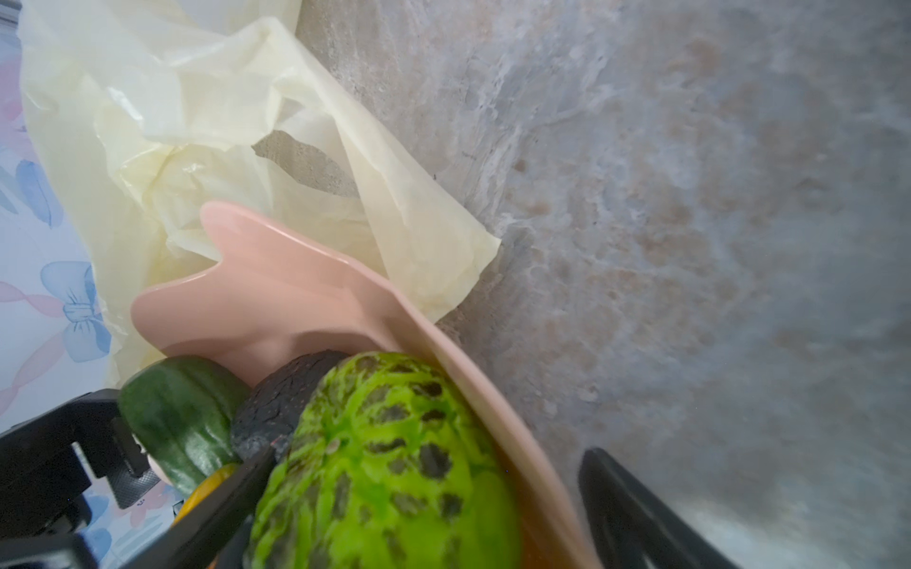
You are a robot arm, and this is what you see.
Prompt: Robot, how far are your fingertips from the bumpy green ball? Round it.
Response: About 3 centimeters.

